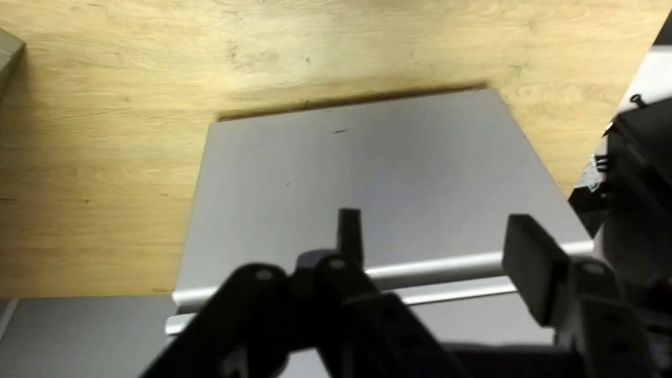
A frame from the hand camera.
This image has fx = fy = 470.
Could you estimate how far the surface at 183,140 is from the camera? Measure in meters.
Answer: 0.57
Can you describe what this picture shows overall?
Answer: A wrist or gripper camera looks down at a light wood-grain surface and smooth grey panels with pale, rounded edges. Dark, blurry gripper parts fill the bottom of the view, and some dark items sit along the right side.
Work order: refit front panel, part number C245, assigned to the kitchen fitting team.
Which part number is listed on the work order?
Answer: The part number listed is C245.
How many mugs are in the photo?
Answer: None
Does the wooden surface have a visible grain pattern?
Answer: Yes, it does.
